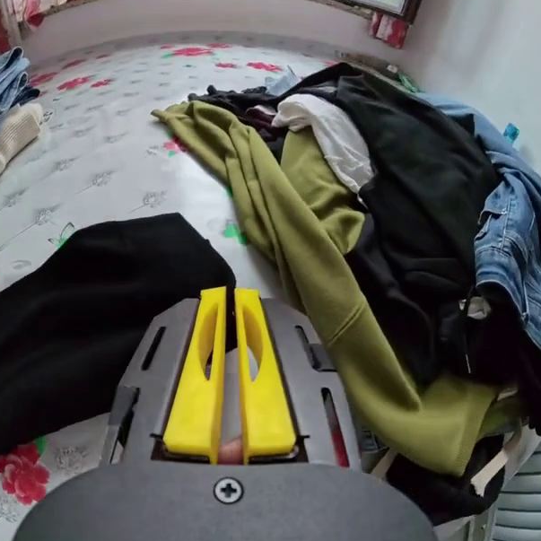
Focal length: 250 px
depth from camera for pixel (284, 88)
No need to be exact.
Looks like 58 centimeters.
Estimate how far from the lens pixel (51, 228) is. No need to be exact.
Roughly 27 centimeters from the viewpoint.
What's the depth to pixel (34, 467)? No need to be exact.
That's 12 centimeters.
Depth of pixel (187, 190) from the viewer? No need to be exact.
Roughly 35 centimeters.
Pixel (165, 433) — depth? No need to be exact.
Pixel (165, 433) sits about 5 centimeters away.
